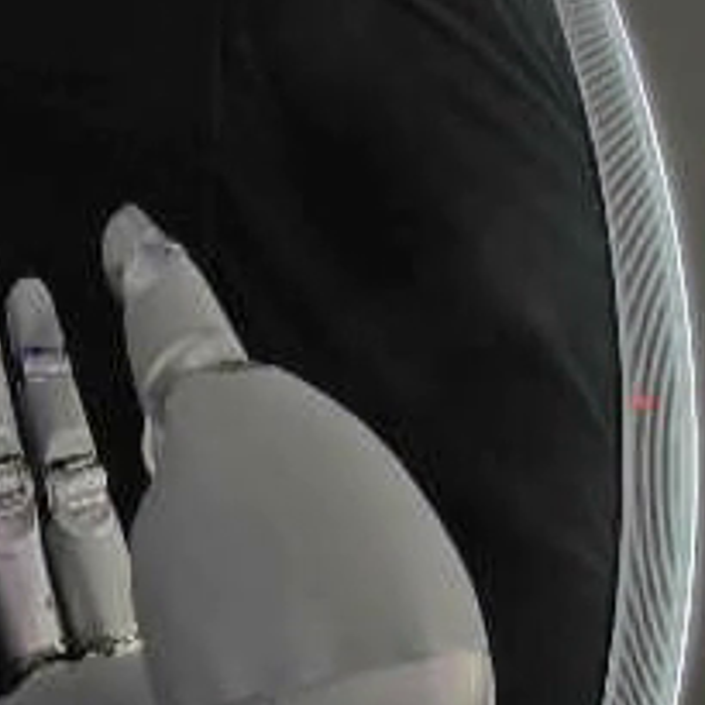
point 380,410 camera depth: 31.6 inches.
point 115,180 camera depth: 22.5 inches.
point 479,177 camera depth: 41.0 inches.
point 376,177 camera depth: 34.1 inches.
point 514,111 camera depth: 46.8 inches.
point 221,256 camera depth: 26.6 inches.
